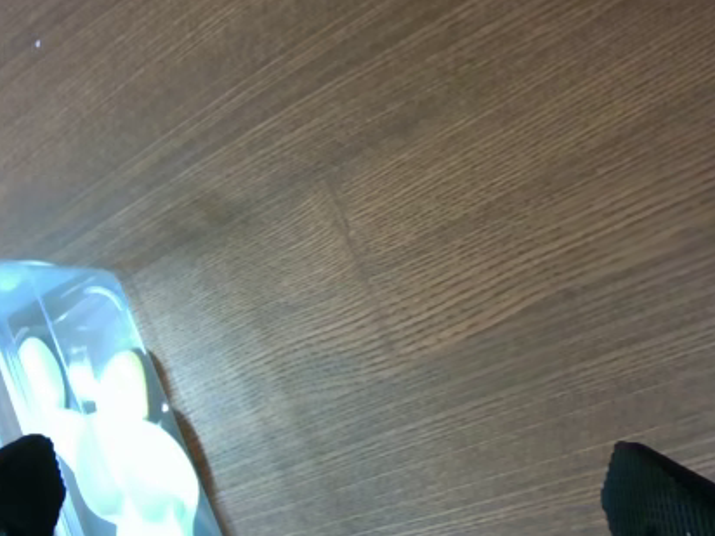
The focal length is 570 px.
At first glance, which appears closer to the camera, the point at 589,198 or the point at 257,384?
the point at 589,198

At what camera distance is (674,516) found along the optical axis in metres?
0.079

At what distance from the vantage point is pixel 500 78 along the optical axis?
0.850 ft

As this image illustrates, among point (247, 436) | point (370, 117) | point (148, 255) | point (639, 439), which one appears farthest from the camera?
point (148, 255)

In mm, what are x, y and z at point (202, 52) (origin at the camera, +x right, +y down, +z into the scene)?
(-87, -121, 310)

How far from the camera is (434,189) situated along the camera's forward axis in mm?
269

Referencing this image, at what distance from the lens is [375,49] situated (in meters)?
0.278

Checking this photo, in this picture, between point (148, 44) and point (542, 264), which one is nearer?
point (542, 264)

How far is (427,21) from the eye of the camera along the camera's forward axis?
0.885 feet

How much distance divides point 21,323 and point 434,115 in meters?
0.282

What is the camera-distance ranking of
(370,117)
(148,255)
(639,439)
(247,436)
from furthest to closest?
(148,255), (247,436), (370,117), (639,439)

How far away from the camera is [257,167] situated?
29.9 cm

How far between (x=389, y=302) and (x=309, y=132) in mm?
96

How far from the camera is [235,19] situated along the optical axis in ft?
0.994

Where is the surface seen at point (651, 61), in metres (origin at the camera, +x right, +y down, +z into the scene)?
(0.123, -0.087, 0.240)

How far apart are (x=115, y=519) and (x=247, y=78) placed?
0.259m

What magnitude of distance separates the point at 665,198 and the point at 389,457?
0.555 ft

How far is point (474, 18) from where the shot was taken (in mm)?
263

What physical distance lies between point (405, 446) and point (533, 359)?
2.90 inches

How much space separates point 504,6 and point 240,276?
18.6cm

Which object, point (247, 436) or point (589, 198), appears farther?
point (247, 436)

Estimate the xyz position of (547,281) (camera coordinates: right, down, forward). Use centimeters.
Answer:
(8.4, 0.6, 25.3)

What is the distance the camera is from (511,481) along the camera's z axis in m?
0.258
